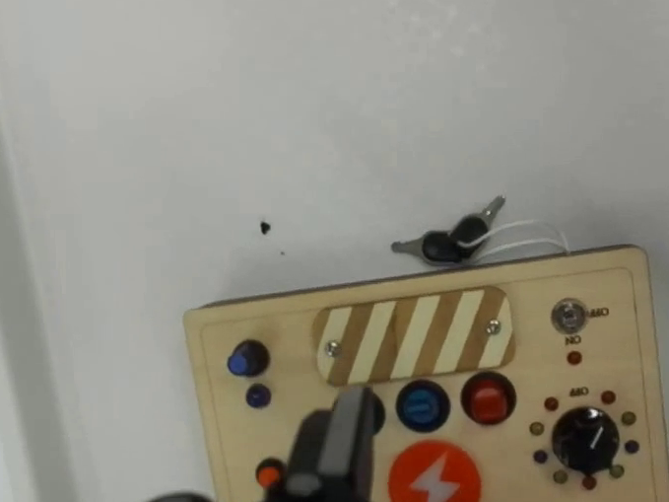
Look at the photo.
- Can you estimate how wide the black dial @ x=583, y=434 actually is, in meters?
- 0.025 meters
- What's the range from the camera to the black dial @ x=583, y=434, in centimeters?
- Estimated at 28.0 centimeters.
